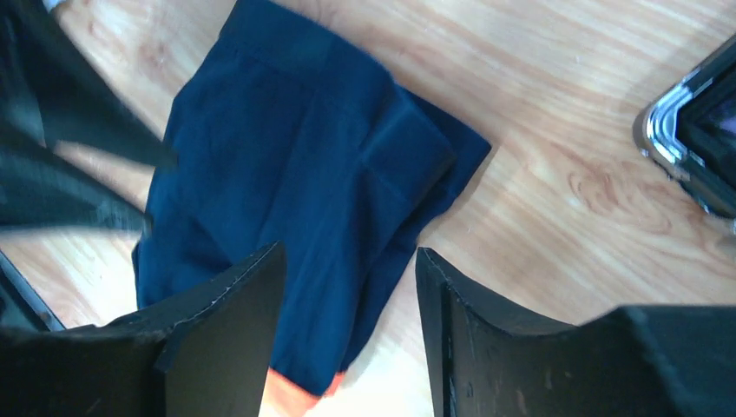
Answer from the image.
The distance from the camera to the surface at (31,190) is 132 mm.
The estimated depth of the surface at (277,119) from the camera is 209 mm.
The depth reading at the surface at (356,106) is 196 mm.
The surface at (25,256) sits 363 mm from the camera.
